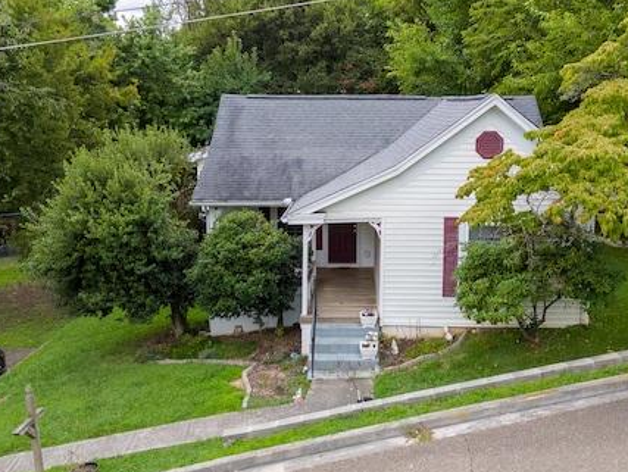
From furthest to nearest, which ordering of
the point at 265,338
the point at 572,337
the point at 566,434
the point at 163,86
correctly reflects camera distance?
the point at 163,86, the point at 265,338, the point at 572,337, the point at 566,434

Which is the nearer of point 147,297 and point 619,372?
point 619,372

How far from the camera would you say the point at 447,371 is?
35.0ft

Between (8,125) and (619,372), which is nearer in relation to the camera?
(619,372)

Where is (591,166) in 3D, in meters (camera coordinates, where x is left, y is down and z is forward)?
(-3.77, -0.94, 7.54)

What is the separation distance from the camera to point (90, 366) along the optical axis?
13642 mm

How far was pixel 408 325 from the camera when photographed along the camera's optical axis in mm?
12344

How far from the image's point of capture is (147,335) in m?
15.3

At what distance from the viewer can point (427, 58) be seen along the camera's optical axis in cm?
2080

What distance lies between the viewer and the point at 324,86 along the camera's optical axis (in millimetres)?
31390

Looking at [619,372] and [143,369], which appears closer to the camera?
[619,372]

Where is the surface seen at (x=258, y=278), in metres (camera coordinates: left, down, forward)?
(1.17, 0.89, 12.52)

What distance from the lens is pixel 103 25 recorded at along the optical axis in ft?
91.5

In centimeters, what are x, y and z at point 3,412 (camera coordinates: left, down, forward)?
(597, 339, 1195)

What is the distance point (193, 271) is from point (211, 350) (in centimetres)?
193

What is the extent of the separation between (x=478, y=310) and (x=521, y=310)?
73 centimetres

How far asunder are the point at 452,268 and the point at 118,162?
8029 mm

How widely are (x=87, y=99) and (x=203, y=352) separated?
498 inches

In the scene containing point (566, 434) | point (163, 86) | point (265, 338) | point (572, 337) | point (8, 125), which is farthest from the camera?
point (163, 86)

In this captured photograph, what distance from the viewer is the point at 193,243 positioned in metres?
13.7

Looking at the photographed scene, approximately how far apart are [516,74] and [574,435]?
1393 centimetres

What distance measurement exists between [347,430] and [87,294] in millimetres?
7520

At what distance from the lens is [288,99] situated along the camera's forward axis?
1653cm
